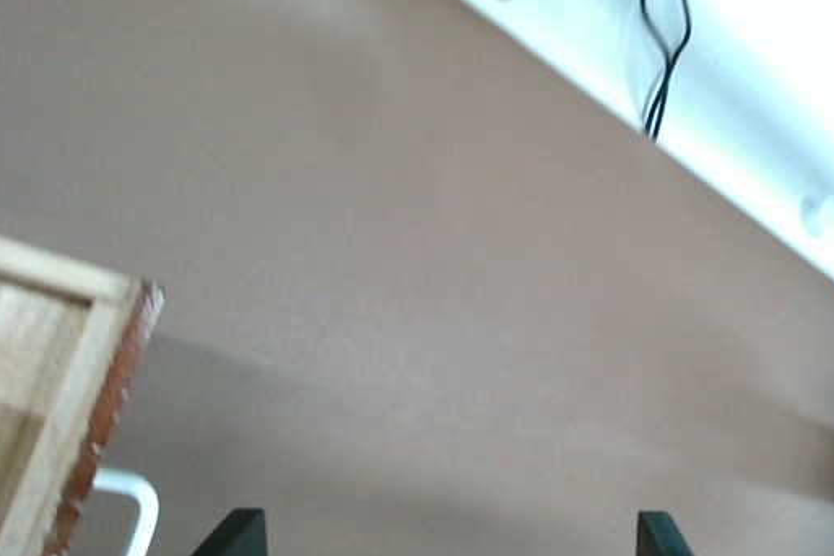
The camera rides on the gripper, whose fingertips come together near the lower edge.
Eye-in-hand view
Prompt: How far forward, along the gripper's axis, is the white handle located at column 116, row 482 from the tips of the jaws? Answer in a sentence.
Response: Moving straight along its axis, the tool tip reaches the level of the white handle located at column 116, row 482 after 23.1 cm.

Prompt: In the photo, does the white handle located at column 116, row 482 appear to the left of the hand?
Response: Yep

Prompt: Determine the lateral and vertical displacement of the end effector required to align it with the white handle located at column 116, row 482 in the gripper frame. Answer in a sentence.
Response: Aligning the claw with the white handle located at column 116, row 482 in the end effector's frame takes 23.1 cm to the left and 7.1 cm down.

